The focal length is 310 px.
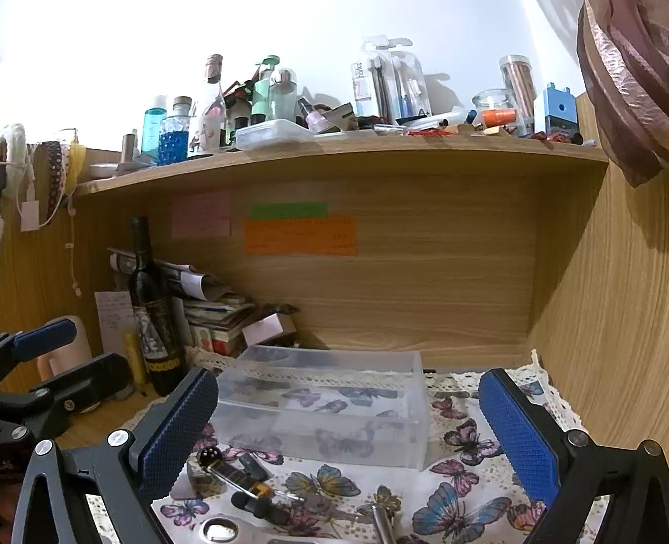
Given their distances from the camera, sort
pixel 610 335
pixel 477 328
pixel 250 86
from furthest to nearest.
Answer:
pixel 477 328 > pixel 250 86 > pixel 610 335

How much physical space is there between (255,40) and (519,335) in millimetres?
782

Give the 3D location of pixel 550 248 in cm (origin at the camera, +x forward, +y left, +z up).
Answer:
(39.3, -33.1, 4.0)

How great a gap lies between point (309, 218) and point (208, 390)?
453 mm

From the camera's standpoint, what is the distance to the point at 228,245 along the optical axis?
22.49 inches

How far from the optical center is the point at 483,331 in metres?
0.500

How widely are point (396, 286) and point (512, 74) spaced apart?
412 millimetres

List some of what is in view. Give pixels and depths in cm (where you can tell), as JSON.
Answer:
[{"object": "dark wine bottle", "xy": [154, 314], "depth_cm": 41.4}, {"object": "wooden side wall", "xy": [658, 329]}, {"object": "clear plastic box", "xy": [326, 405]}, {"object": "cluttered wooden shelf", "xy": [346, 153], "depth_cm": 29.7}, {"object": "butterfly cloth", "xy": [462, 506], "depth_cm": 21.9}]

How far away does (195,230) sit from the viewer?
580 millimetres

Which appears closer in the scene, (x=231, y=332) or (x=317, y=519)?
(x=317, y=519)

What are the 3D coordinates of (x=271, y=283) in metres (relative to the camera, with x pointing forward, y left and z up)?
(0.567, 0.117, -0.020)

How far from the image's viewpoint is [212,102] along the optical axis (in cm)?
35.4

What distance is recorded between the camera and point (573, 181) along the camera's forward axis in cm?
31.0

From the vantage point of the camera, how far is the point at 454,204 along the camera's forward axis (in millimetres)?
474

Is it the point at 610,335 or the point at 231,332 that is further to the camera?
the point at 231,332

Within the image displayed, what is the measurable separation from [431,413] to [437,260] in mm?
246

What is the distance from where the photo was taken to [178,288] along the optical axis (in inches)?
18.52

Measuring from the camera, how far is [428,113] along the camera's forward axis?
43.1 cm
